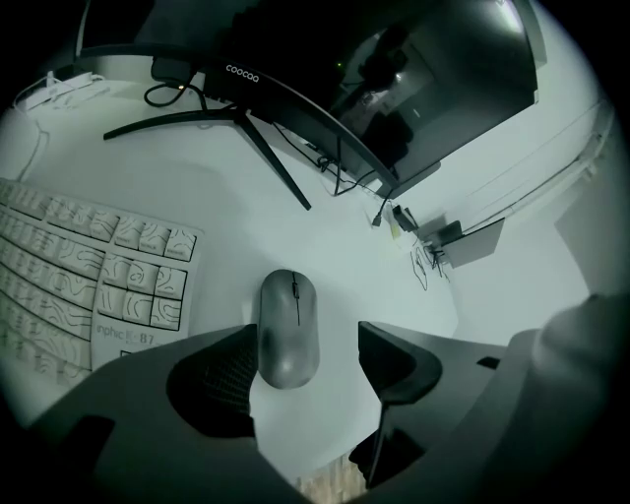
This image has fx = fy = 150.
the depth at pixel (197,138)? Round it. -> About 15 centimeters.
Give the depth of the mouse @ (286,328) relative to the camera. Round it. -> About 10 centimeters.
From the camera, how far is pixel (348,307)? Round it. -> About 20 centimeters.
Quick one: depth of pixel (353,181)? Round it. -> About 42 centimeters.
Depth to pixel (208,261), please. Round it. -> About 12 centimeters.
